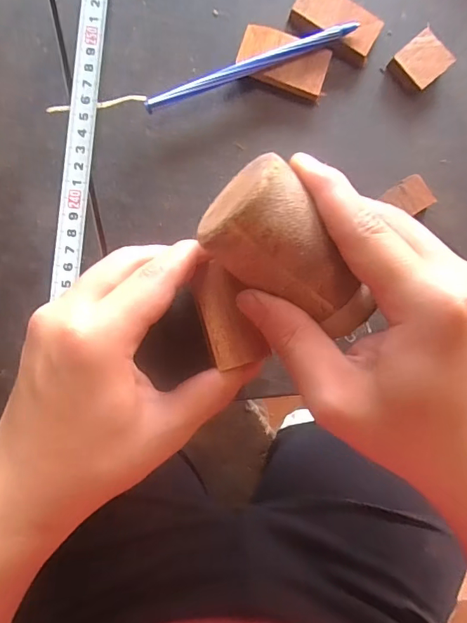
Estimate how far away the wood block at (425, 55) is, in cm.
29.2
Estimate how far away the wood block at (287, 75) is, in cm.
28.2
